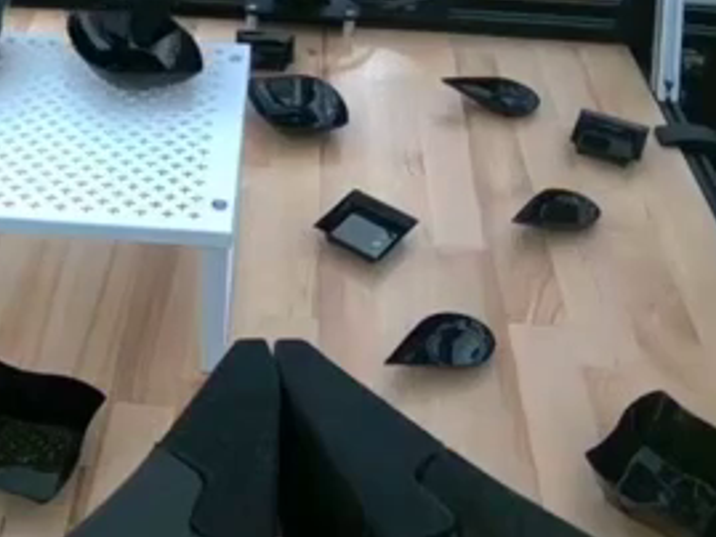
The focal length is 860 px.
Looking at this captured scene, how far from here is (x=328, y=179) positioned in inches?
30.27

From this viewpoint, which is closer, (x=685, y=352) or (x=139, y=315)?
(x=139, y=315)

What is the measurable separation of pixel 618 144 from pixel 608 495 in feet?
1.247

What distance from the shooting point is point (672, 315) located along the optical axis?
0.703 m

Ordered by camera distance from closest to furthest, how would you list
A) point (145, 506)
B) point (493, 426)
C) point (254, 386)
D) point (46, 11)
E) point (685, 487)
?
point (145, 506) < point (254, 386) < point (685, 487) < point (493, 426) < point (46, 11)

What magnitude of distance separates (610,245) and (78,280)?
0.433 meters

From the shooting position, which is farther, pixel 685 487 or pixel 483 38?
pixel 483 38

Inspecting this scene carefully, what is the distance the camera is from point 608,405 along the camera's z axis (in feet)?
2.063

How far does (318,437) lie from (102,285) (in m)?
0.589

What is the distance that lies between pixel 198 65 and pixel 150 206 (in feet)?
0.465

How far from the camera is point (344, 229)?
70.7 cm

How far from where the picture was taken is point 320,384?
9.1 centimetres

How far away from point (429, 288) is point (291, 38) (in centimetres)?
35.9

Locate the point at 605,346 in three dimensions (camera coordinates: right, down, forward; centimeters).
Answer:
(17.4, 5.6, 66.9)

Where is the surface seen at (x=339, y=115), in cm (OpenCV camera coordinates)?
(-2.1, -14.4, 81.6)

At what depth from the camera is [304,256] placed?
0.692 metres

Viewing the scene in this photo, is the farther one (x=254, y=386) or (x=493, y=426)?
(x=493, y=426)

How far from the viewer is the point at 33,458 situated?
0.496m

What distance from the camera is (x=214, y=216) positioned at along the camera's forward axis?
1.665 ft

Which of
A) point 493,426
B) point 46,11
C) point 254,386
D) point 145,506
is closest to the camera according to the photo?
point 145,506

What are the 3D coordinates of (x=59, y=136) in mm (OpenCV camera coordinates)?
(-198, -88, 547)

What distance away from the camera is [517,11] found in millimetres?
1005

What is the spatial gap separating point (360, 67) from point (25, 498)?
22.80 inches
